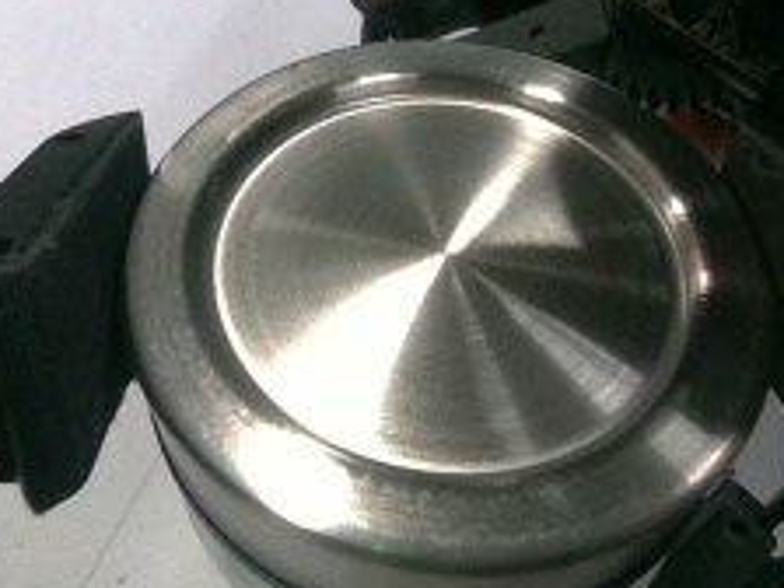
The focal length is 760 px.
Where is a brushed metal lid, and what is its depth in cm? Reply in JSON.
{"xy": [449, 278], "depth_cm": 8.1}
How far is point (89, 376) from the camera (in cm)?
8.1
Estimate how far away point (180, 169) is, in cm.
8.9
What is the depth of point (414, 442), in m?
0.072
